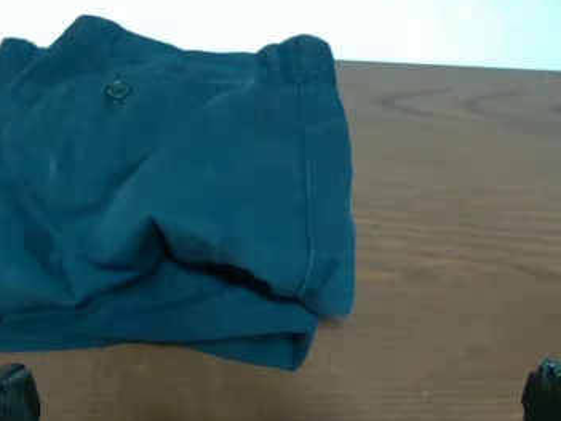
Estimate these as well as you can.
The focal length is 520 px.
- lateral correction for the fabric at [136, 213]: left
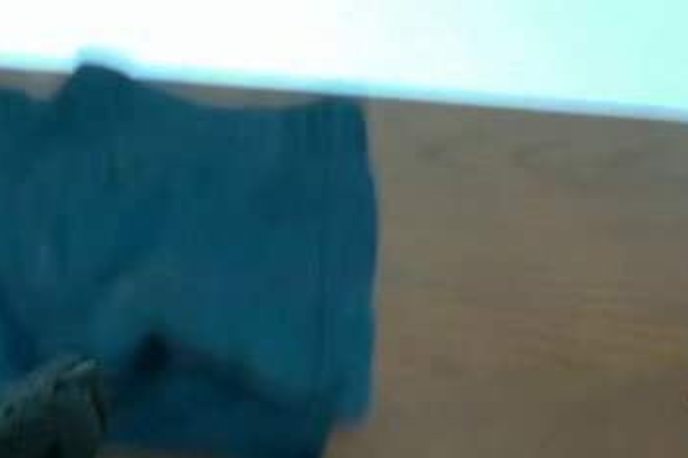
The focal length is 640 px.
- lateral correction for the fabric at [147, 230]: left
